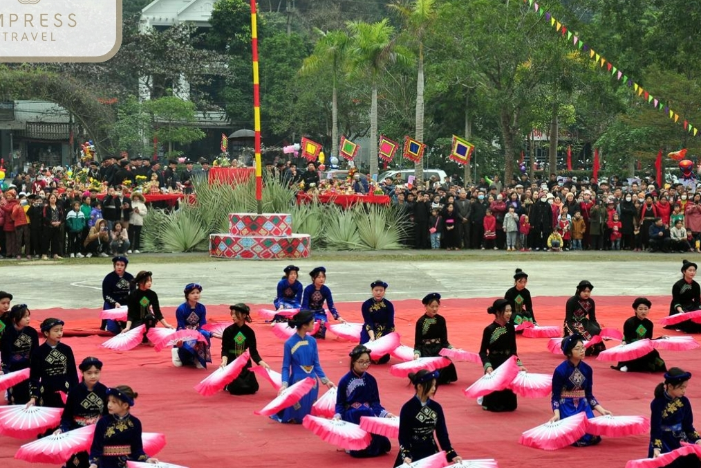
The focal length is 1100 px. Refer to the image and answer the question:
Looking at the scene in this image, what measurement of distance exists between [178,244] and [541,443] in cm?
1893

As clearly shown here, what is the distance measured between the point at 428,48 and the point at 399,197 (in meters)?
17.5

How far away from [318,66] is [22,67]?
43.8 ft

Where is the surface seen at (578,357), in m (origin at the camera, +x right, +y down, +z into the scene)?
(2.12, 1.15, 10.19)

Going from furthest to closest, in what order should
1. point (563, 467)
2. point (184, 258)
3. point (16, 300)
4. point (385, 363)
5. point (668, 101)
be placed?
point (668, 101)
point (184, 258)
point (16, 300)
point (385, 363)
point (563, 467)

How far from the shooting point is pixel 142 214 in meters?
27.3

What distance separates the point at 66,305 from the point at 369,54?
2611cm

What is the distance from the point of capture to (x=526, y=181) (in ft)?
153

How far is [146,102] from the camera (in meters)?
52.3

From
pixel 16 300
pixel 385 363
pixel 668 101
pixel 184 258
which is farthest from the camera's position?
pixel 668 101

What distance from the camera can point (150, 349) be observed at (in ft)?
49.9

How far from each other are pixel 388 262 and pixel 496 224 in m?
4.27

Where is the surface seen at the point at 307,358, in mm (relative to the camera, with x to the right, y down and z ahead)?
(-430, 1264, 11116)

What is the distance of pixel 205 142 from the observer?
6480cm

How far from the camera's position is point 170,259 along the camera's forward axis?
25.8m

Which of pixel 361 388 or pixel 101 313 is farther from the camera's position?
pixel 101 313

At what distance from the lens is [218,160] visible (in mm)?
32203

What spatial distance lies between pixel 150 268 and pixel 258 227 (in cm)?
342

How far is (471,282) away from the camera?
2213 cm

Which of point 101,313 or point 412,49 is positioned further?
point 412,49

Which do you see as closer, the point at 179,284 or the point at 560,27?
the point at 179,284

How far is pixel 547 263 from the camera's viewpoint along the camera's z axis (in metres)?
25.5

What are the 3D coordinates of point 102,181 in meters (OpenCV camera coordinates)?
(-6.86, -1.44, 30.50)
